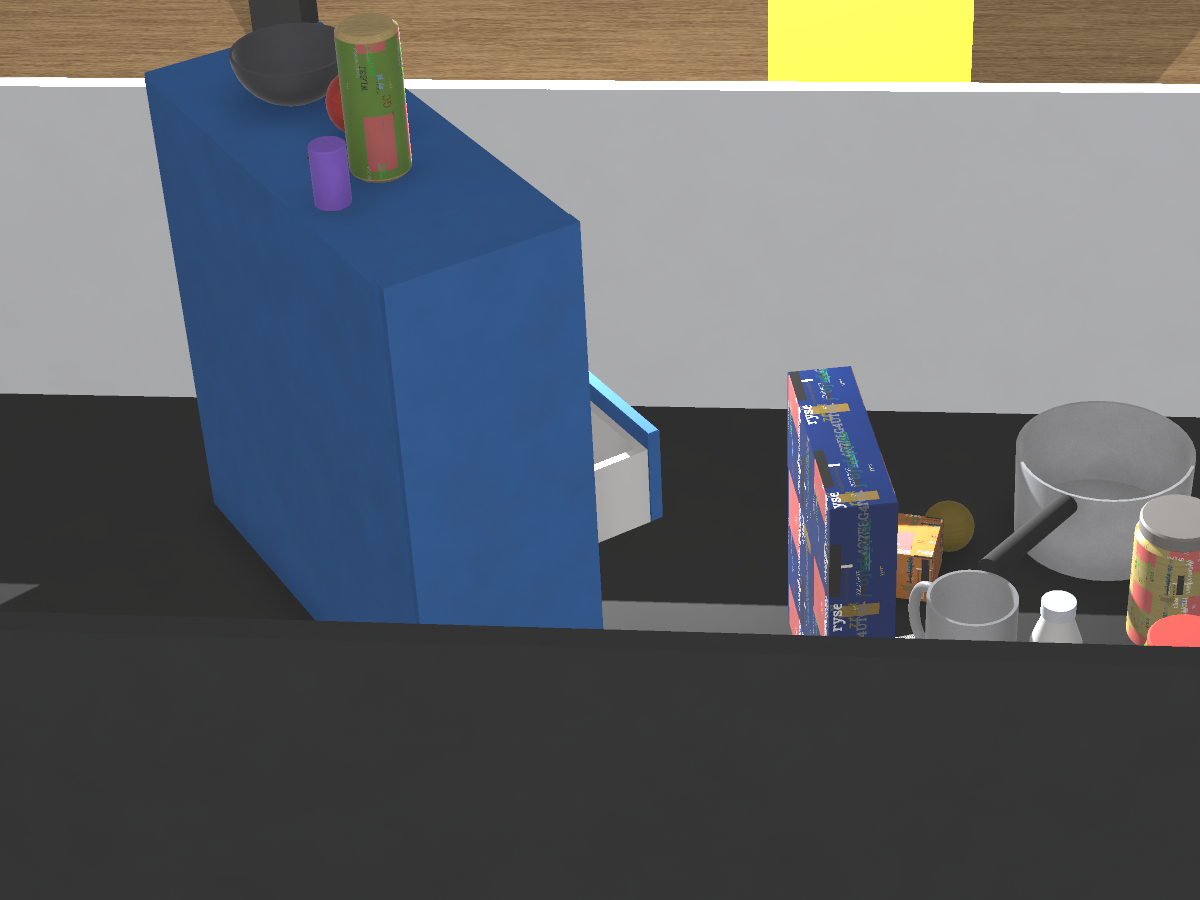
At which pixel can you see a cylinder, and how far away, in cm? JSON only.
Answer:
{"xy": [330, 173], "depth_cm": 204.3}

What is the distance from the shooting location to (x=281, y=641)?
1626 mm

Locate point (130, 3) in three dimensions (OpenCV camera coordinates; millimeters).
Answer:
(-947, -900, 5053)

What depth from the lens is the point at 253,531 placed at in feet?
8.114

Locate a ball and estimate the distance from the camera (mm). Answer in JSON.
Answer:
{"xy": [953, 524], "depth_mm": 2405}

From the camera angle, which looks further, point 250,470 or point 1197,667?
point 250,470

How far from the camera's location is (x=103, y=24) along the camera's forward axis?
4.976 m

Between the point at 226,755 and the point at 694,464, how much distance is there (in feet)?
3.198

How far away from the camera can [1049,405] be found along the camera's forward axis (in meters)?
2.693

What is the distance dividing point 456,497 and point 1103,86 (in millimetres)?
834

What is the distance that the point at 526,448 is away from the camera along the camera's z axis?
2117mm

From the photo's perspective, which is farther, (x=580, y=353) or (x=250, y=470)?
(x=250, y=470)

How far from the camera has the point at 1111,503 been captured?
2.334m

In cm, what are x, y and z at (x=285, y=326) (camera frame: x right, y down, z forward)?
(-27.4, -10.7, 218.0)

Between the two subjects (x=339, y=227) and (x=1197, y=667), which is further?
(x=339, y=227)

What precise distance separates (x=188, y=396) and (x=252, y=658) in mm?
1207

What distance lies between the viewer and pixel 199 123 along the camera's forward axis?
220.7 cm

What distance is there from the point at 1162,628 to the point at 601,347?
783 mm

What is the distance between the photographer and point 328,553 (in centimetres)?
228.9
